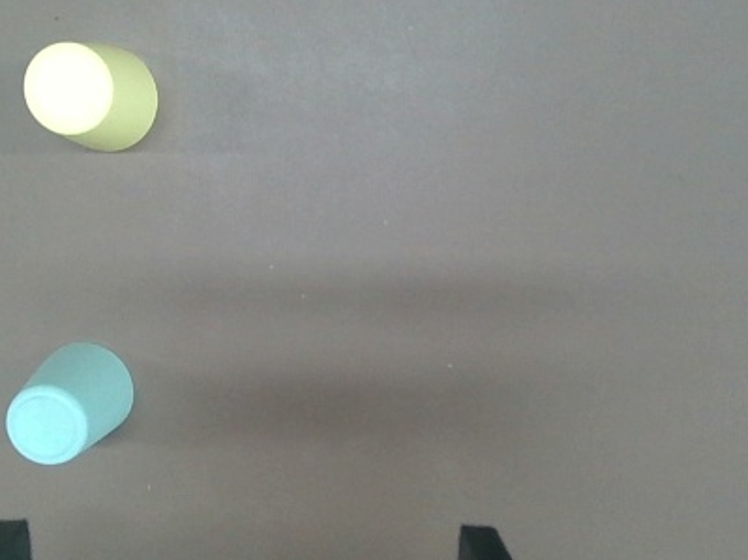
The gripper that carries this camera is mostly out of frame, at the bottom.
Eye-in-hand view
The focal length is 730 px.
<question>left or right of the gripper, the light blue cup near 77,397? Use a full sentence.</question>
<answer>To reach the light blue cup near 77,397, the hand has to go left.</answer>
<question>how far ahead along the gripper direction is the light blue cup near 77,397
[inches] Use a full sentence.</question>
<answer>For the fingertips to be even with the light blue cup near 77,397, the arm must advance 12.6 inches.</answer>
